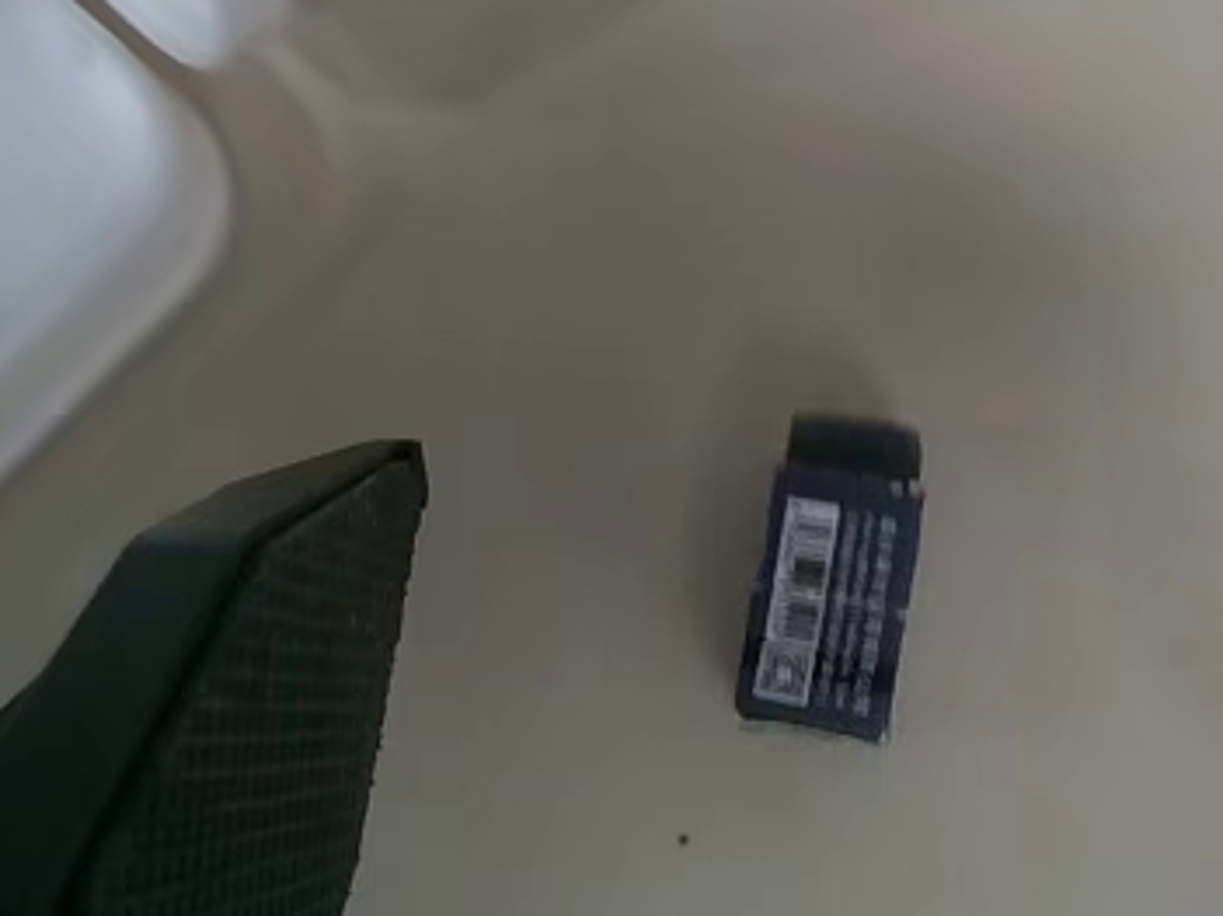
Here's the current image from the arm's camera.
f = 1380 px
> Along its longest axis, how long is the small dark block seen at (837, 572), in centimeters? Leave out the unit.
3.3
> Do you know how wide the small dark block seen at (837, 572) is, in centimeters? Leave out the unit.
1.5
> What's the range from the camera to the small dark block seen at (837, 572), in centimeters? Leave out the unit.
14.2
